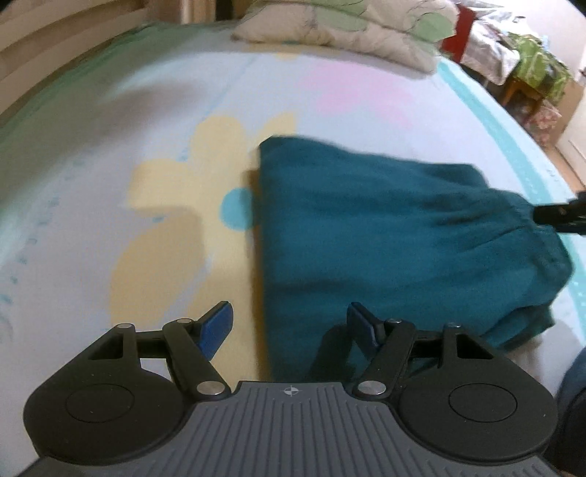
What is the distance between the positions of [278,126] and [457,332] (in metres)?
0.307

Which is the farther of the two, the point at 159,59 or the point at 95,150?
the point at 159,59

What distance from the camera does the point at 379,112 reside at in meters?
0.378

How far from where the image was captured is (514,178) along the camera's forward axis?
1.079 ft

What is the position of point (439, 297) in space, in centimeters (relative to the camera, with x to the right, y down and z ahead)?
(10.3, 3.8, 16.6)

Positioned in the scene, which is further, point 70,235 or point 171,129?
point 171,129

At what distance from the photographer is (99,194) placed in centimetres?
23.2

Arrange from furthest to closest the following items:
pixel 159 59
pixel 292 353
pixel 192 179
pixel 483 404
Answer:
pixel 159 59, pixel 192 179, pixel 292 353, pixel 483 404

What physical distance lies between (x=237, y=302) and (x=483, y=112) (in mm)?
698

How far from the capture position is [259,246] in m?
0.213

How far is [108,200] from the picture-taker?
0.229 metres

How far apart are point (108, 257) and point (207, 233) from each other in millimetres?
90

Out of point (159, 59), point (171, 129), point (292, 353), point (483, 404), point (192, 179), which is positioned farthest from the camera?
point (159, 59)

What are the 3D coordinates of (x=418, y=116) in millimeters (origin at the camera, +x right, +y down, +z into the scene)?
(217, -212, 391)

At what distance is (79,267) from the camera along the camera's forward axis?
180 millimetres

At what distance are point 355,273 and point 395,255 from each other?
0.036m

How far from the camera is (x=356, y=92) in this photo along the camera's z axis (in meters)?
0.416

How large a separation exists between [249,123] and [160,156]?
0.120 meters

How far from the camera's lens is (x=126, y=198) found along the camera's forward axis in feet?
0.761

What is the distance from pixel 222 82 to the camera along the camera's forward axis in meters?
0.403

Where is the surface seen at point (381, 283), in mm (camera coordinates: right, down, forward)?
(61, 28, 174)

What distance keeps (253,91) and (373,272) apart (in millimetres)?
347

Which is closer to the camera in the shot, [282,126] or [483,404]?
[483,404]
